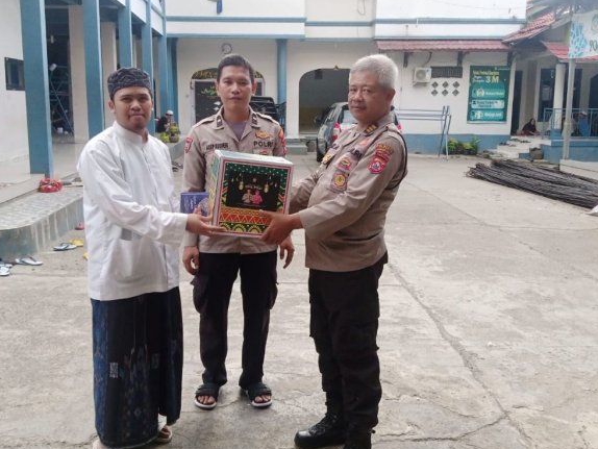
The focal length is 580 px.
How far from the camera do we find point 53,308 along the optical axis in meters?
4.00

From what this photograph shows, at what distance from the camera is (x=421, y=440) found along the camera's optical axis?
8.58 feet

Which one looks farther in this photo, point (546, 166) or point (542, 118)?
point (542, 118)

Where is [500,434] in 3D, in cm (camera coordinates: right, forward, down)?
(89, 267, 93)

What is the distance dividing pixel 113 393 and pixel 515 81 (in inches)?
791

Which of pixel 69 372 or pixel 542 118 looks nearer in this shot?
pixel 69 372

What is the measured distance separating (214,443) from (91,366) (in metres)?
1.00

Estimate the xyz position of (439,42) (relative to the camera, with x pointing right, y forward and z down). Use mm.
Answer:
(3997, 16731, -5215)

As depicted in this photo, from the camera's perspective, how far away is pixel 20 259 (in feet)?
16.5

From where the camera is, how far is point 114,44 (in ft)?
47.7

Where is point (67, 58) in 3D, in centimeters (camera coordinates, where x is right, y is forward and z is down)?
(-666, 1638, -476)

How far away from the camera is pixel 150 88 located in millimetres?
2277

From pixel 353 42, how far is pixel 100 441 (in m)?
16.7

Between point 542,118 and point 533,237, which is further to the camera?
point 542,118

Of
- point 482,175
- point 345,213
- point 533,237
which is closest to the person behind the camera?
point 345,213

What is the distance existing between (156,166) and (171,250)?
0.35m

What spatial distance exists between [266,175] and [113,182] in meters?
0.57

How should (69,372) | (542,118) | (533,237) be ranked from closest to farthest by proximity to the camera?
1. (69,372)
2. (533,237)
3. (542,118)

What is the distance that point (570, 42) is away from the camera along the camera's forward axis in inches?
470

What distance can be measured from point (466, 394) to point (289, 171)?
162cm

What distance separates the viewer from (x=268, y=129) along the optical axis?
282 centimetres

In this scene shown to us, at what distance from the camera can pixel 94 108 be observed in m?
10.1

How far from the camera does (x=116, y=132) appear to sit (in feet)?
7.26
